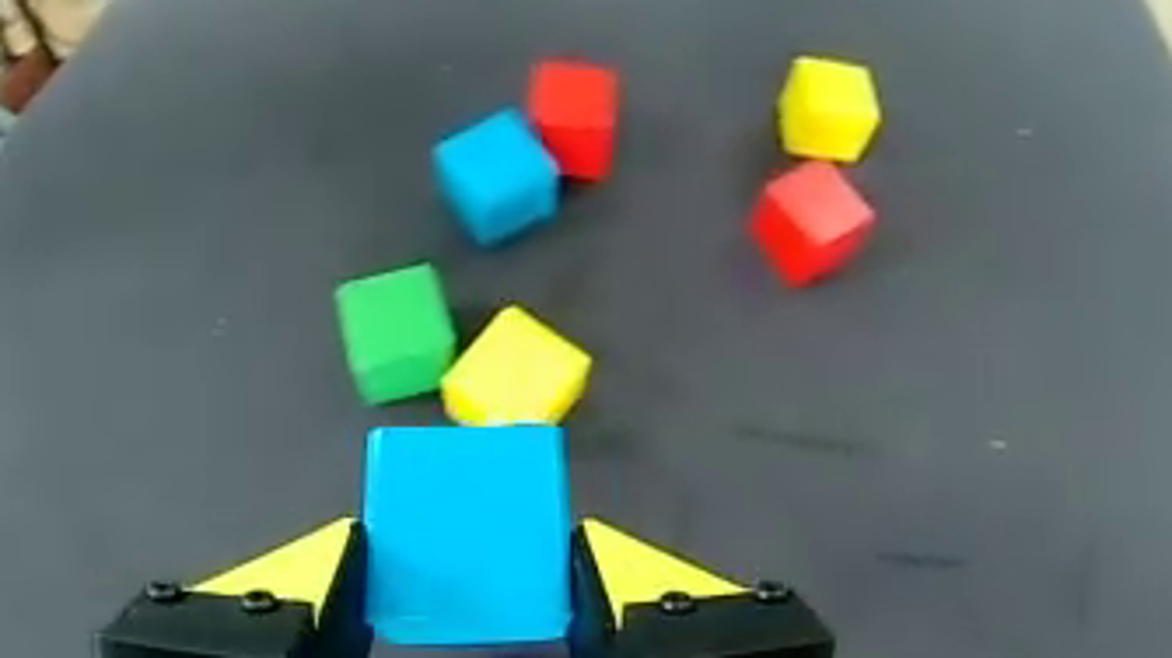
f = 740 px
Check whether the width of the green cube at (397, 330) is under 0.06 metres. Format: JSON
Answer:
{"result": true}
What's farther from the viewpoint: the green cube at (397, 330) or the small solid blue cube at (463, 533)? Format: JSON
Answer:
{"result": "green cube"}
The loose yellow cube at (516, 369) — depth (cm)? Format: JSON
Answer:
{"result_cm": 21}
